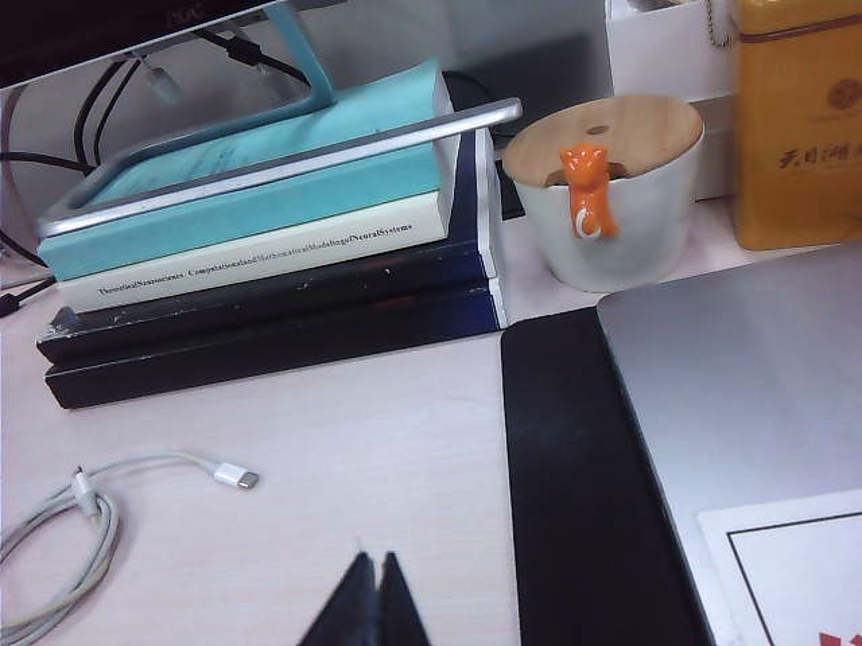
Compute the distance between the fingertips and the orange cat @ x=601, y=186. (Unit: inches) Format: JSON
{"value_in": 9.2}
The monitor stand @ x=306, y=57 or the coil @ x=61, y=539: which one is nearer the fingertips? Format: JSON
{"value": "coil"}
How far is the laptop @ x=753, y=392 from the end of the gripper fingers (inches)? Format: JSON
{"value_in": 7.5}
